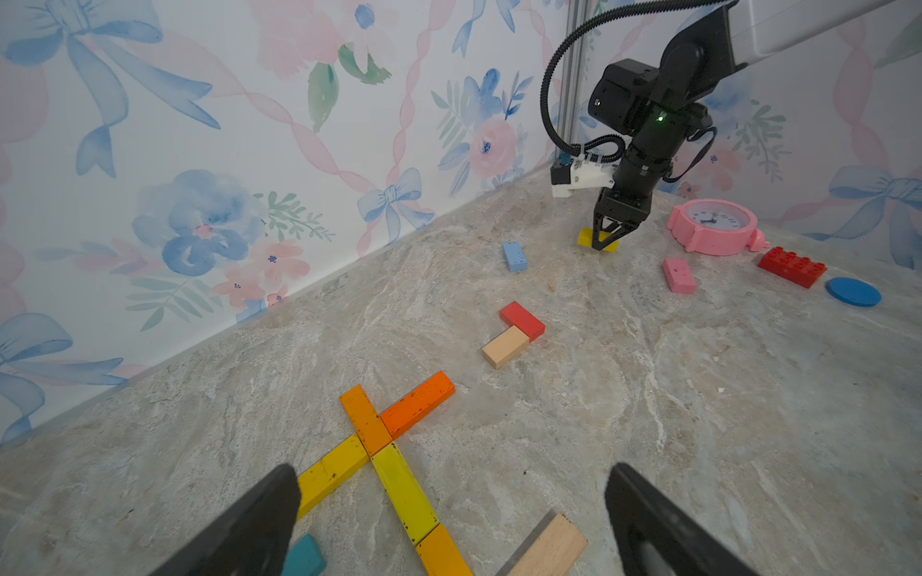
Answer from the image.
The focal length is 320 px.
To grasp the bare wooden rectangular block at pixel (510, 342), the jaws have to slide right.
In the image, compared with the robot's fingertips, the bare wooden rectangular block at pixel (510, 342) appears higher.
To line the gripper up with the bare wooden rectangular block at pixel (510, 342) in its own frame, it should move 7.3 cm right and 16.0 cm down.
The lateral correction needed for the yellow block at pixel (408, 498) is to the left.
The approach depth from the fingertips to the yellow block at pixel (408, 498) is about 12.8 cm.
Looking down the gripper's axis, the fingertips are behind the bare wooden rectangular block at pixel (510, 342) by 28.7 cm.
